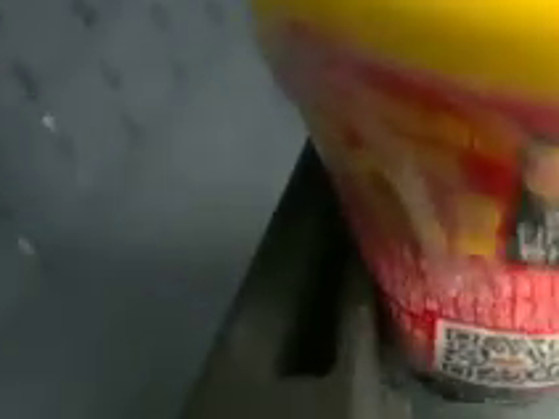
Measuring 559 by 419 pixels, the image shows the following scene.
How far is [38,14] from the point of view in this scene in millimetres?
257

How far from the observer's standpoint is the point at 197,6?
31.1cm

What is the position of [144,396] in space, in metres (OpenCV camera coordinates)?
(-0.033, 0.049, 0.245)

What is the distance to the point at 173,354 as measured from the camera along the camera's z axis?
0.25 m

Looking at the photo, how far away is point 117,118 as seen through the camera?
0.955 feet

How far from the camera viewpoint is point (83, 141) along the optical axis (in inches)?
11.29

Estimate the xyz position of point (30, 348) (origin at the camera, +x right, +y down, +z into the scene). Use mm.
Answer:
(-65, 37, 257)

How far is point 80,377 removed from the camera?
25.0cm

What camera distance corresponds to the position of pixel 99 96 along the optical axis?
0.947 ft

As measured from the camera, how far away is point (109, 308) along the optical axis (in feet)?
0.85

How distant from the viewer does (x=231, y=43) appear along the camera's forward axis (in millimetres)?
300
